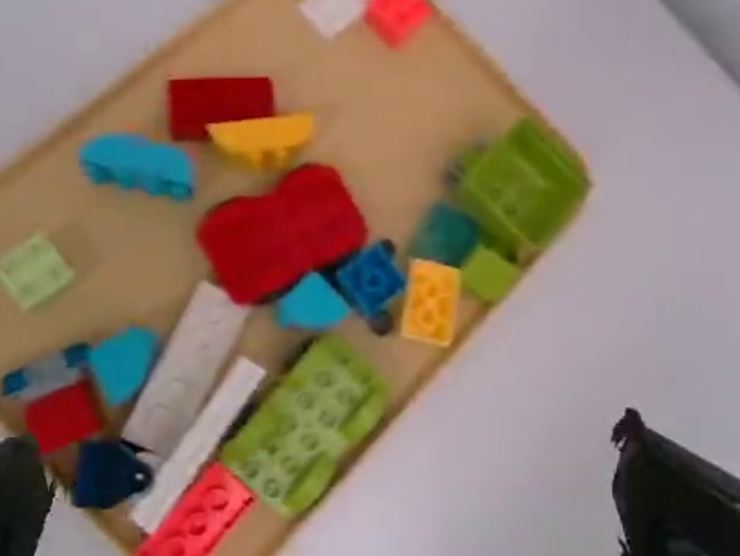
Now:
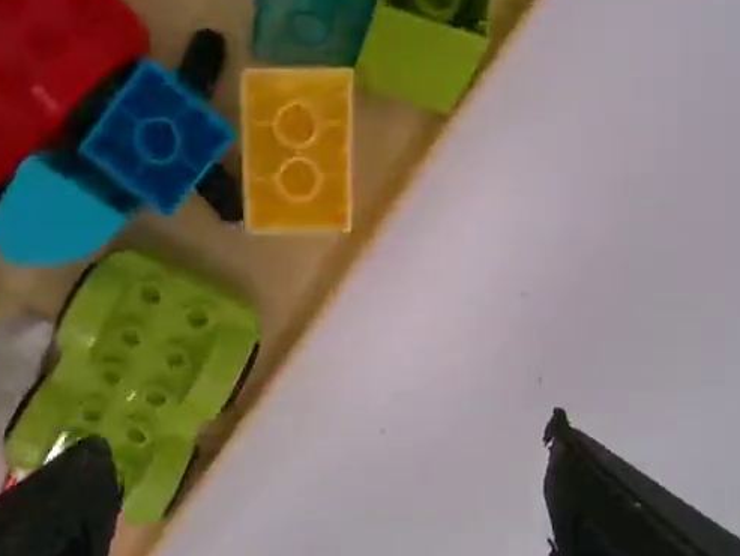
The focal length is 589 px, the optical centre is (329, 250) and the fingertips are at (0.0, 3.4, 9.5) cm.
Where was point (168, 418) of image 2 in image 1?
[328, 440]
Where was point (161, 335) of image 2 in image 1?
[340, 385]
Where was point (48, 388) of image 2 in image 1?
[265, 406]
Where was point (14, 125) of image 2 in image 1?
[305, 257]
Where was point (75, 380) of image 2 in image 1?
[283, 404]
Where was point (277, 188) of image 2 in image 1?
[417, 317]
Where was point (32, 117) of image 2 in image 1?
[314, 256]
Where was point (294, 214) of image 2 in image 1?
[423, 332]
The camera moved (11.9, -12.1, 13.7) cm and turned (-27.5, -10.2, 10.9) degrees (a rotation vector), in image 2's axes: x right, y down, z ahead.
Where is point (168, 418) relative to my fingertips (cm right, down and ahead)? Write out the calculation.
In image 1: (328, 440)
Lens distortion: small
Without the rotation = (328, 440) rotated by (27.5, 10.2, -10.9) degrees = (442, 138)
Parallax in y = 138 - 418 = -280 px
Pixels from centre = 138 - 250 = -112 px
Depth = (focal length * move down - pixels from centre * move ahead) / parallax = (589 * (-12.1) - (-112) * 13.7) / (-280) = (-7126.9 - (-1534.4)) / (-280) = -5592.5 / (-280) = 20.0 cm
Right of the camera = (x - centre x) * depth / focal length = (168 - 329) * 20.0 / 589 = -5.5 cm
Down from the camera = (y - centre y) * depth / focal length = (418 - 250) * 20.0 / 589 = 5.7 cm
From the fingertips = (right, down, depth) - fingertips = (-5.5, 5.7, 20.0) - (0.0, 3.4, 9.5) = (-5.5, 2.3, 10.5) cm
Between the fingers? no
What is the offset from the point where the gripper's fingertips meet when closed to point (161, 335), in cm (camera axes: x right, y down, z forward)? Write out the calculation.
In image 1: (340, 385)
Lens distortion: small
Without the rotation = (340, 385) rotated by (27.5, 10.2, -10.9) degrees = (447, 82)
Parallax in x = 447 - 161 = 286 px
Pixels from centre = 447 - 329 = 118 px
Depth = (focal length * move right - pixels from centre * move ahead) / parallax = (589 * 11.9 - 118 * 13.7) / 286 = (7009.1 - 1616.6) / 286 = 5392.5 / 286 = 18.9 cm
Right of the camera = (x - centre x) * depth / focal length = (161 - 329) * 18.9 / 589 = -5.4 cm
Down from the camera = (y - centre y) * depth / focal length = (335 - 250) * 18.9 / 589 = 2.7 cm
From the fingertips = (right, down, depth) - fingertips = (-5.4, 2.7, 18.9) - (0.0, 3.4, 9.5) = (-5.4, -0.7, 9.4) cm
Between the fingers? no
